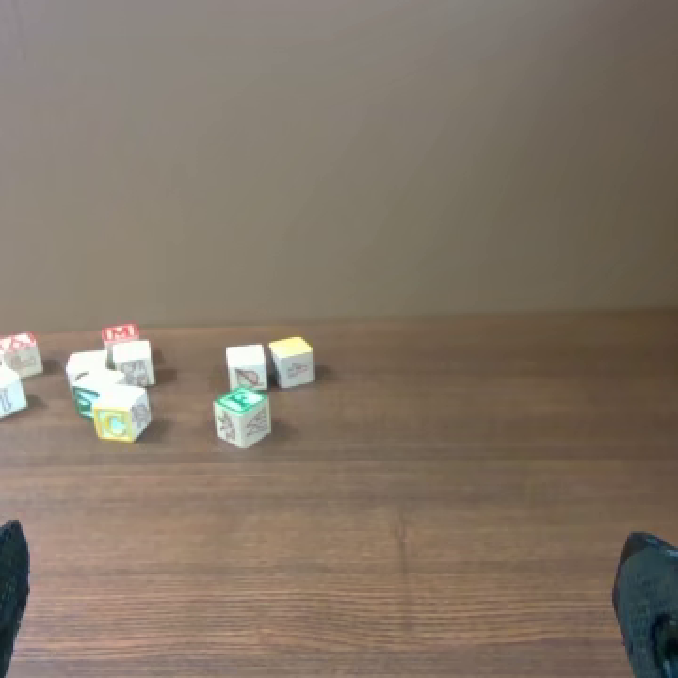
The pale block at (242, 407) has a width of 4.0 cm.
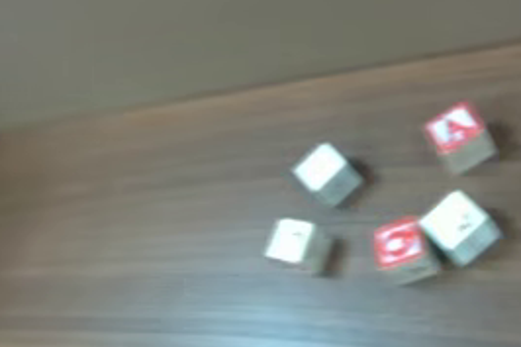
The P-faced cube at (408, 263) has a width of 3.4 cm.
